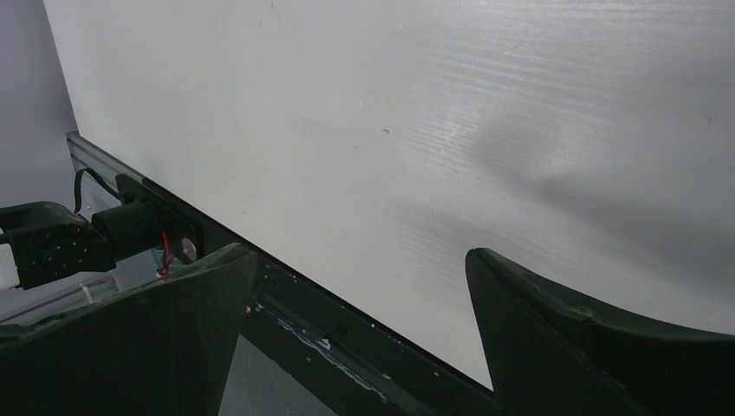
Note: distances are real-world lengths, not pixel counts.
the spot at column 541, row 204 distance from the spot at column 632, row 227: 1.5 inches
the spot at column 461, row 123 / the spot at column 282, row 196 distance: 6.6 inches
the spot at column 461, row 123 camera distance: 7.6 inches
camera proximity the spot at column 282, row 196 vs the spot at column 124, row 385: The spot at column 124, row 385
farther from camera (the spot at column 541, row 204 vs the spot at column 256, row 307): The spot at column 256, row 307
